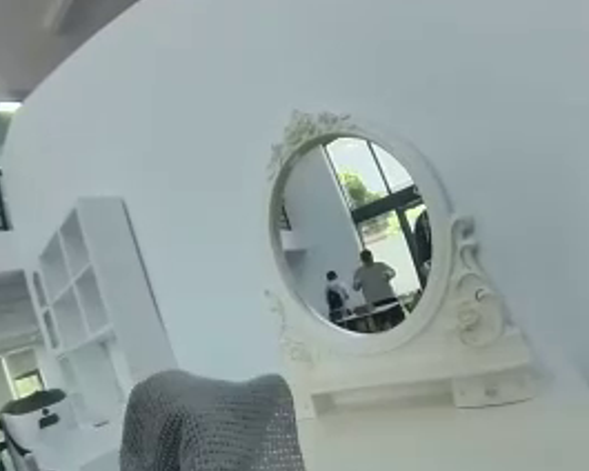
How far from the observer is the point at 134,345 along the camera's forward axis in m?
1.313

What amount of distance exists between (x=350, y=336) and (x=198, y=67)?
1.102 m

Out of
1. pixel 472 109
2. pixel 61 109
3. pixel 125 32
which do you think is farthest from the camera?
pixel 61 109

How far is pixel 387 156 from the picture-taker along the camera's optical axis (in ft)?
3.037

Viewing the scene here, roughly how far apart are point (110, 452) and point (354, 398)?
0.972 m

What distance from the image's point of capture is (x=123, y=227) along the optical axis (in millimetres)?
1515

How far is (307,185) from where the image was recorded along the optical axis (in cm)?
105.0

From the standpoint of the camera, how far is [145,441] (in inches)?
3.57

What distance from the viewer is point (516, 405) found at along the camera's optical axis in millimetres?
620

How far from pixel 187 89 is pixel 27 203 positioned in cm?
210.0

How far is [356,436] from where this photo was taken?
70.1 cm

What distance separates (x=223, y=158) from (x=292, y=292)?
534 millimetres

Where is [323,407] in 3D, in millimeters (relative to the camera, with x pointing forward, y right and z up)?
(898, 102, -487)

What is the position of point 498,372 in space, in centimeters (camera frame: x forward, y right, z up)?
(64.9, 44.5, -25.5)

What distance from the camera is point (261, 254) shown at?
3.705ft

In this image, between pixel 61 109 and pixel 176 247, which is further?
pixel 61 109

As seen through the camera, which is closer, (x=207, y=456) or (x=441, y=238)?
(x=207, y=456)

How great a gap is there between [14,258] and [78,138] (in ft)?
5.943

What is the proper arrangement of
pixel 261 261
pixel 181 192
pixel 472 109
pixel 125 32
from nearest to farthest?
pixel 472 109 → pixel 261 261 → pixel 181 192 → pixel 125 32

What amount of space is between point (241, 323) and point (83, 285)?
869mm

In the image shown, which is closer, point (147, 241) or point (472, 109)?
point (472, 109)

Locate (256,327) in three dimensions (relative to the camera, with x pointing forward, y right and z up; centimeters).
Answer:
(114.7, -12.7, -32.0)

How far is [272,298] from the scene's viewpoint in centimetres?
107.7
